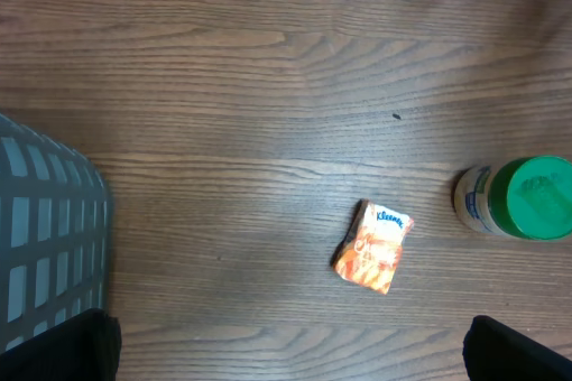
Query: Suppose the orange tissue pack gets towed away from the jar. Which side of the orange tissue pack is at the front, right or left?
(A) right
(B) left
Result: B
Query: With pixel x increasing to the right, is the jar's x-coordinate minus the image centre's x positive or negative?
(A) negative
(B) positive
Result: B
